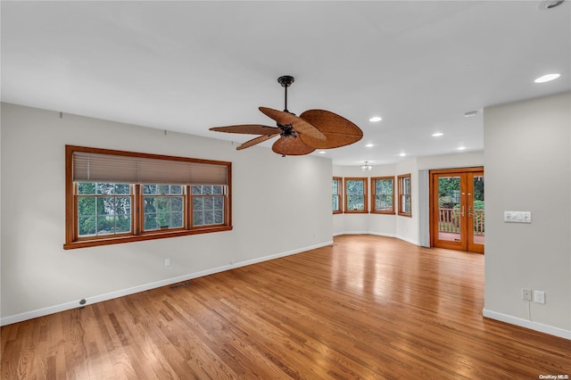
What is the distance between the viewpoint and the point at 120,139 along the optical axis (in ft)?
12.0

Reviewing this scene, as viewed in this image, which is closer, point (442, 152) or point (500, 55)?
point (500, 55)

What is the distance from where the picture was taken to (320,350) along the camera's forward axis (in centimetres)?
236

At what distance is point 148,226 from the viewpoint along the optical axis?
4027 millimetres

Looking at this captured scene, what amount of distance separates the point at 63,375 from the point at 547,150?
16.4 ft

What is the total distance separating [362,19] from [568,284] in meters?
3.22

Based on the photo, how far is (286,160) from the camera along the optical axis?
19.9 feet

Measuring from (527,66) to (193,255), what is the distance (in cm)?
484

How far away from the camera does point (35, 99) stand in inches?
109

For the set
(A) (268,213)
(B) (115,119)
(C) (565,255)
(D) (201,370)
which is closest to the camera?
(D) (201,370)

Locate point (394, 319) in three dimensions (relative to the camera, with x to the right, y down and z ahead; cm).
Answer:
(128, 152, 293)

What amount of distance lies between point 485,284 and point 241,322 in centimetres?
295

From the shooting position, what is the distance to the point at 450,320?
2.89 m

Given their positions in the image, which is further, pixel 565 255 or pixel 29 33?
pixel 565 255

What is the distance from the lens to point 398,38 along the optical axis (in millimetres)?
1668

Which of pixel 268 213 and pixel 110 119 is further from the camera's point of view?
pixel 268 213

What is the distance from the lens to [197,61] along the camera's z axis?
1.98 metres

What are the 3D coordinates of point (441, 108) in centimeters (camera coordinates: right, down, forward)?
(191, -100, 306)

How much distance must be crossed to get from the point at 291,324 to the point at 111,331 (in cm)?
195

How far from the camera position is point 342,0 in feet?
4.38

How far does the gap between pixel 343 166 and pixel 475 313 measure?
21.2 ft

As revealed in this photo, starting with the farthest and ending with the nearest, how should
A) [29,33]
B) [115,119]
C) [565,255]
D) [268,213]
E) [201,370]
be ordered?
1. [268,213]
2. [115,119]
3. [565,255]
4. [201,370]
5. [29,33]

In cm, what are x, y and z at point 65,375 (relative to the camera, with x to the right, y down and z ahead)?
(-182, 153, 206)
